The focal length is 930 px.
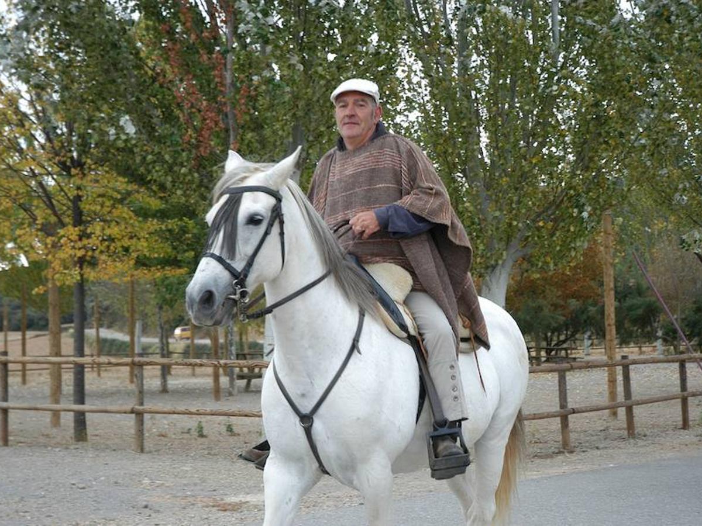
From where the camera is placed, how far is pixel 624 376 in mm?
13579

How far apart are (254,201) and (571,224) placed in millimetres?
11133

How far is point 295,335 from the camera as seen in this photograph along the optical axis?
12.9 feet

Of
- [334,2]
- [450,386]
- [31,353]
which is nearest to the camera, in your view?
[450,386]

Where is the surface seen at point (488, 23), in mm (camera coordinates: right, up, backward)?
(2027, 3525, -13630)

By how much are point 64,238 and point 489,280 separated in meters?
6.51

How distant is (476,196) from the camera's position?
553 inches

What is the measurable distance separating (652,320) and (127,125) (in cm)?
2803

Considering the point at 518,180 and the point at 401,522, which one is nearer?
the point at 401,522

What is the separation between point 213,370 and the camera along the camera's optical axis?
710 inches

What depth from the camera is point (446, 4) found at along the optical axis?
14439 millimetres

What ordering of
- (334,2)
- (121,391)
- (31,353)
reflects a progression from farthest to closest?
(31,353) > (121,391) > (334,2)

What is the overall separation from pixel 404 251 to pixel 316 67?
7.76m

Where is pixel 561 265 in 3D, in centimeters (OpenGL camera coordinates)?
(333, -3, -1467)

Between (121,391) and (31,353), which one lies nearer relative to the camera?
(121,391)

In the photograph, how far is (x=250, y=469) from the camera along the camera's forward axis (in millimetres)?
11009

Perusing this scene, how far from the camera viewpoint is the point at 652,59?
46.8ft

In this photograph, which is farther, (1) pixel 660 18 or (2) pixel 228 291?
(1) pixel 660 18

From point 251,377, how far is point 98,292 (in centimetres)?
1395

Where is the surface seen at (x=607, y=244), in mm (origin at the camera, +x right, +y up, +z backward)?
(4060, 292, -14673)

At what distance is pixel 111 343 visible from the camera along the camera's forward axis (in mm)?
44338

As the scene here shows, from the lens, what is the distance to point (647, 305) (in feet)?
114

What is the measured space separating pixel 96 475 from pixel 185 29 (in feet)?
20.0
